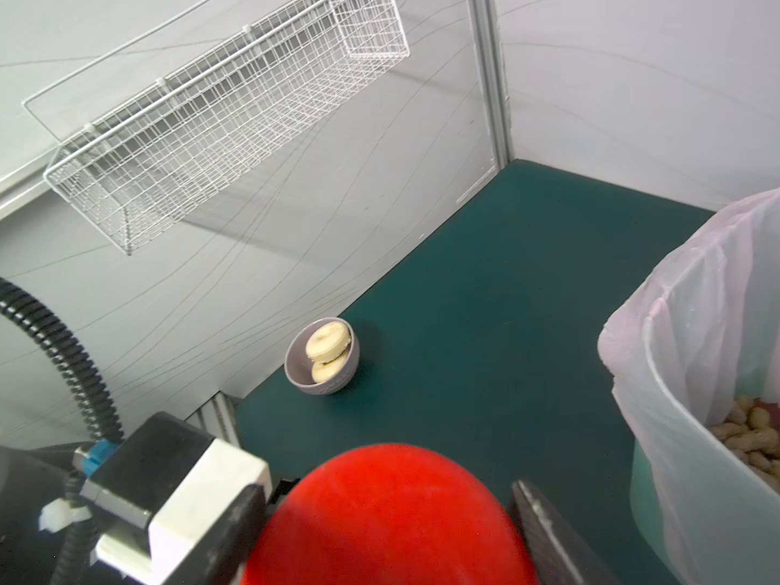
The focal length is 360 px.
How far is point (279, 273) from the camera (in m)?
0.634
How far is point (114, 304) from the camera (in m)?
0.514
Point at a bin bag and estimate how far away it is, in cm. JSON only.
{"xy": [778, 461], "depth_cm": 27.3}
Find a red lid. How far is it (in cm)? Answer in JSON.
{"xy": [385, 533], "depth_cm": 7.9}
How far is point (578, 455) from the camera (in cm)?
40.1
